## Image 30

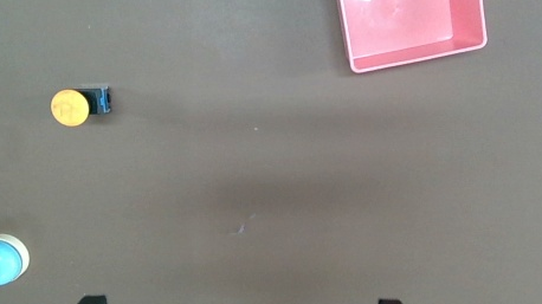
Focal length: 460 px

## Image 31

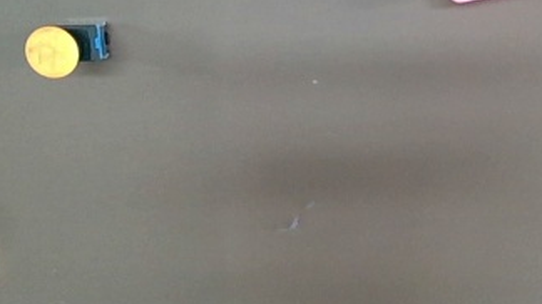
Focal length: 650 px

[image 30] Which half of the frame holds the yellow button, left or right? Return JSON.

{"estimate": "left"}

